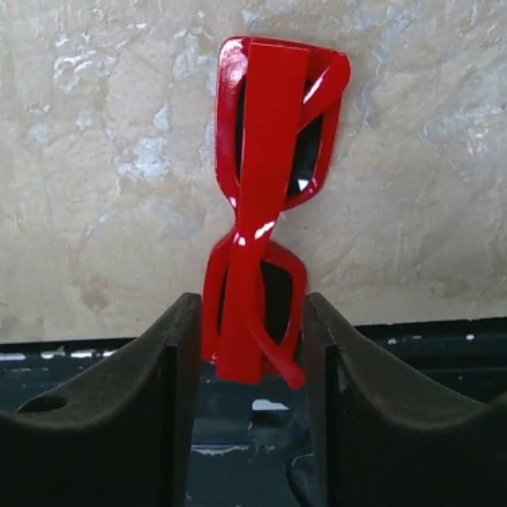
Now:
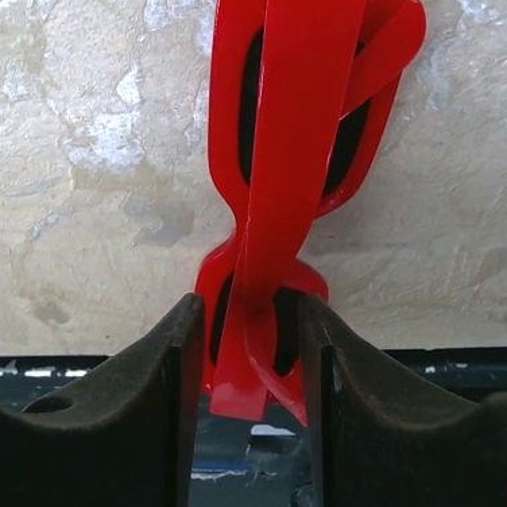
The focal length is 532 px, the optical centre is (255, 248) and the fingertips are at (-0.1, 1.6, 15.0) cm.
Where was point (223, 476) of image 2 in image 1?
[229, 451]
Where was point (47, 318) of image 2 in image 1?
[92, 304]
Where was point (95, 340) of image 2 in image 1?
[128, 323]
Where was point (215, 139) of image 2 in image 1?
[219, 154]
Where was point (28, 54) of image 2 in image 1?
[95, 98]
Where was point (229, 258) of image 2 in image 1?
[230, 244]
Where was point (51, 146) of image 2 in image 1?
[106, 162]
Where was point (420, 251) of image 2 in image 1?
[372, 238]
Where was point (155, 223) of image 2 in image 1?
[178, 220]
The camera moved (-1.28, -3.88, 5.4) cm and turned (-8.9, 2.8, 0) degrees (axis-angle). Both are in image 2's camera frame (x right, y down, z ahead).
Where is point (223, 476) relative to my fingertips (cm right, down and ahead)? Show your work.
In image 1: (229, 451)
Lens distortion: small
With the camera's turn undone = (229, 451) rotated by (8.9, -2.8, 0) degrees = (205, 361)
Disparity in y = 361 - 476 = -115 px
Pixels from centre = 361 - 248 = 113 px
Depth = (focal length * move down - pixels from centre * move ahead) / disparity = (532 * (-3.88) - 113 * 5.4) / (-115) = (-2064.16 - 610.2) / (-115) = -2674.36 / (-115) = 23.3 cm
Right of the camera = (x - centre x) * depth / focal length = (223 - 255) * 23.3 / 532 = -1.4 cm
Down from the camera = (y - centre y) * depth / focal length = (476 - 248) * 23.3 / 532 = 10.0 cm
Offset = (right, down, depth) - fingertips = (-1.4, 10.0, 23.3) - (-0.1, 1.6, 15.0) = (-1.3, 8.4, 8.3) cm
Would the fingertips close on that exact spot? no
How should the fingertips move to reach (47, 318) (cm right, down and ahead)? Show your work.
In image 1: (92, 304)
Lens distortion: small
With the camera's turn undone = (92, 304) rotated by (8.9, -2.8, 0) degrees = (64, 221)
Disparity in y = 221 - 318 = -97 px
Pixels from centre = 221 - 248 = -27 px
Depth = (focal length * move down - pixels from centre * move ahead) / disparity = (532 * (-3.88) - (-27) * 5.4) / (-97) = (-2064.16 - (-145.8)) / (-97) = -1918.36 / (-97) = 19.8 cm
Right of the camera = (x - centre x) * depth / focal length = (47 - 255) * 19.8 / 532 = -7.7 cm
Down from the camera = (y - centre y) * depth / focal length = (318 - 248) * 19.8 / 532 = 2.6 cm
Offset = (right, down, depth) - fingertips = (-7.7, 2.6, 19.8) - (-0.1, 1.6, 15.0) = (-7.6, 1.0, 4.8) cm
Would the fingertips close on that exact spot? no
